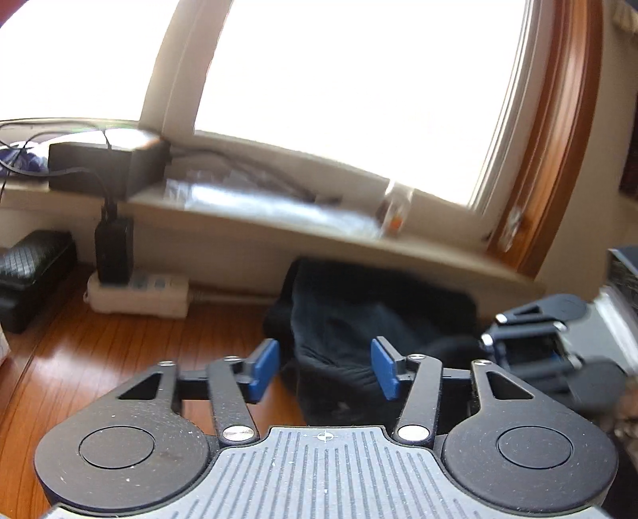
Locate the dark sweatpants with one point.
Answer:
(359, 331)

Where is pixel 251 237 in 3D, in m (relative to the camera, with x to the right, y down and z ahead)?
(-0.084, -0.038, 0.317)

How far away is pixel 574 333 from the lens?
6.79 inches

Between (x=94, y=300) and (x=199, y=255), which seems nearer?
(x=94, y=300)

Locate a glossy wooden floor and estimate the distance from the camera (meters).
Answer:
[119,351], 0.220 meters

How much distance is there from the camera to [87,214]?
240mm

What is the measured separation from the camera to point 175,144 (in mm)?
347

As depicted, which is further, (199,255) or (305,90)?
(305,90)

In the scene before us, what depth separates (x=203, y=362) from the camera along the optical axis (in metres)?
0.255

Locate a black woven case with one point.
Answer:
(31,275)

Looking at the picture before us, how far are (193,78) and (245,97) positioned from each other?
0.084m

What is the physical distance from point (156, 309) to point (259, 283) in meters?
0.132

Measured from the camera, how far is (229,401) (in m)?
0.070

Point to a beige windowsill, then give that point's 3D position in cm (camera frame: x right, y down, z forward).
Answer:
(247,223), at (-8.7, -5.2, 30.8)

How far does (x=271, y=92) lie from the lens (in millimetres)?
380

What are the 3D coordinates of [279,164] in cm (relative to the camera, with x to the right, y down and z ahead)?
(-7.2, -15.4, 40.9)

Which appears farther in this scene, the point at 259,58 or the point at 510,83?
the point at 510,83

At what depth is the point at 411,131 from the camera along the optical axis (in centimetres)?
47.5

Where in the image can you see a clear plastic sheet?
(271, 203)

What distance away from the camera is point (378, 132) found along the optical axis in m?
0.460

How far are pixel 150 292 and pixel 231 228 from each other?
11.0 cm

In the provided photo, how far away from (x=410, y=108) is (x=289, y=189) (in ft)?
0.862

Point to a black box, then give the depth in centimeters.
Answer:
[104, 168], 22.6 centimeters
